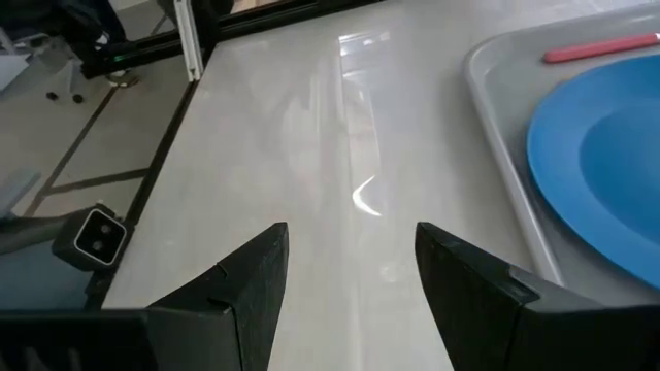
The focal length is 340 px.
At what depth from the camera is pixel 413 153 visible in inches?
12.83

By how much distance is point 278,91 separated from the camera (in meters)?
0.46

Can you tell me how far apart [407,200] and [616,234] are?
14.4 centimetres

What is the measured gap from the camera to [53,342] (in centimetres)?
3.4

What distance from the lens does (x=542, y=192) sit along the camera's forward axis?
249 mm

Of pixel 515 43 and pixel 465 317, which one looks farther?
pixel 515 43

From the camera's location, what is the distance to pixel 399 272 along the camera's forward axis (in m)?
0.26

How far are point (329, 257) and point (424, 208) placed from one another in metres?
0.09

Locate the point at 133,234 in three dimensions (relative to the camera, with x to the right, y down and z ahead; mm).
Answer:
(-204, 51, 350)

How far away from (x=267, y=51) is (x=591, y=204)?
473mm

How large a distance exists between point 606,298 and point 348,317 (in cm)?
16.6

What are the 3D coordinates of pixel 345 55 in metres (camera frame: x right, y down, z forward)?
(0.025, -0.183, 0.470)

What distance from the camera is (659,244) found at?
0.22 m

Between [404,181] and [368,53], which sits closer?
[404,181]

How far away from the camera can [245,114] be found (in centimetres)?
43.8

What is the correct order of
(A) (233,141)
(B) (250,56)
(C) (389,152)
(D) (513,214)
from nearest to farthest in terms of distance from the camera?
(D) (513,214) < (C) (389,152) < (A) (233,141) < (B) (250,56)

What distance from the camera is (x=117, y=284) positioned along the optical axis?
0.31 metres
